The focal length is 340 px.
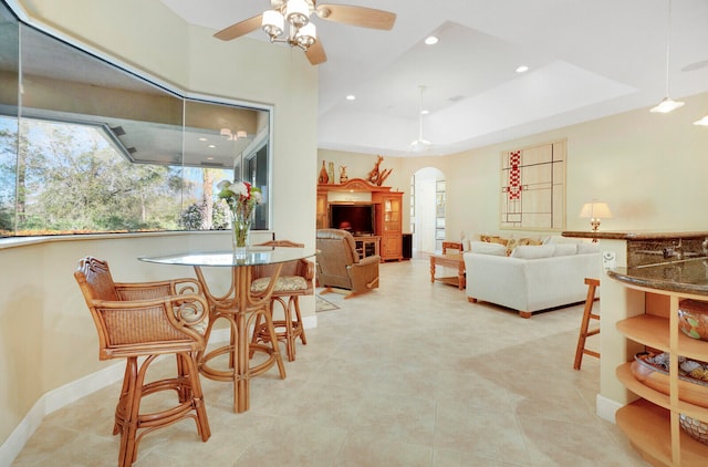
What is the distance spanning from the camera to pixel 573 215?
597cm

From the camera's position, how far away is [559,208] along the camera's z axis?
6.20 metres

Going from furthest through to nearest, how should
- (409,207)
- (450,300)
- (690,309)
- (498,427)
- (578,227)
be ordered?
(409,207)
(578,227)
(450,300)
(498,427)
(690,309)

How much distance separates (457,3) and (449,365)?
2859 millimetres

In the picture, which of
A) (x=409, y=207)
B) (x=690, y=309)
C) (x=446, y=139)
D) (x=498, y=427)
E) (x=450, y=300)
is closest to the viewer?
(x=690, y=309)

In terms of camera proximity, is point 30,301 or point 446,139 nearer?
point 30,301

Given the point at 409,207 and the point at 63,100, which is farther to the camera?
the point at 409,207

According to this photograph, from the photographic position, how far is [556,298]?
4.16 m

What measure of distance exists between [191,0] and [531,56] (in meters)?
4.41

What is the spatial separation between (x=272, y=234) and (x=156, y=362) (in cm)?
147

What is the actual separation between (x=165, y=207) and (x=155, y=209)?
0.09 meters

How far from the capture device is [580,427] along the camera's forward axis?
6.06ft

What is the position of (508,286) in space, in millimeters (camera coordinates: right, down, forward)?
(1862, 634, 4047)

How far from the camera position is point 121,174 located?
105 inches

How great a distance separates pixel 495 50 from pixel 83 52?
15.0 ft

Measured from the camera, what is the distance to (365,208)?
850 centimetres

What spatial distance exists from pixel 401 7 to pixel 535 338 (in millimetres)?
3238

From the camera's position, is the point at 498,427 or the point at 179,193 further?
the point at 179,193

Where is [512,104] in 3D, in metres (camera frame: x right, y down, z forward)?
(2.85, -2.31, 6.02)

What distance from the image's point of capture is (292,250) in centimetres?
274

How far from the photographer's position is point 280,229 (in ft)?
11.4

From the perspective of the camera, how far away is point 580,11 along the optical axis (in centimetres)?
275

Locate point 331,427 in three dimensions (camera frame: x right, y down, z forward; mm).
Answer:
(-125, 1071, 1851)
